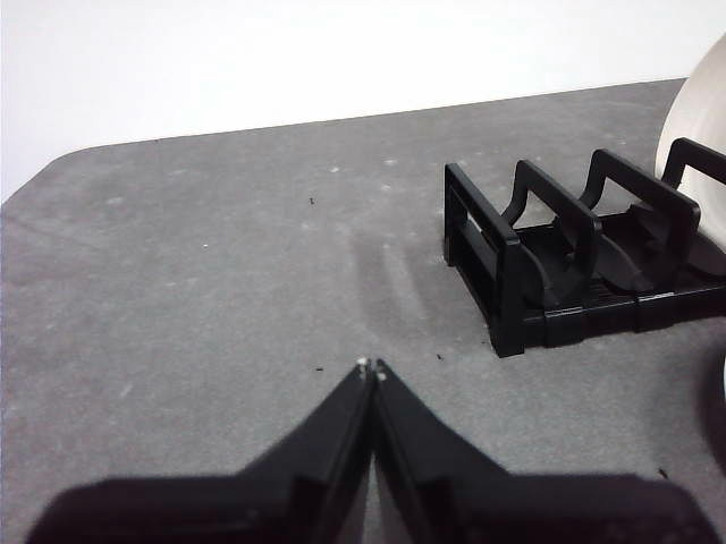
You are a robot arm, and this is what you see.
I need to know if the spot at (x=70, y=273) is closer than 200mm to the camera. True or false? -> false
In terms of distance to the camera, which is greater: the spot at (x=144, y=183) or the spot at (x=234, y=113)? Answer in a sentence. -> The spot at (x=234, y=113) is deeper.
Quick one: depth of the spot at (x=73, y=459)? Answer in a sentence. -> The camera is 264mm from the spot at (x=73, y=459).
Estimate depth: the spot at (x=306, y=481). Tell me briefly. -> 62mm, roughly.
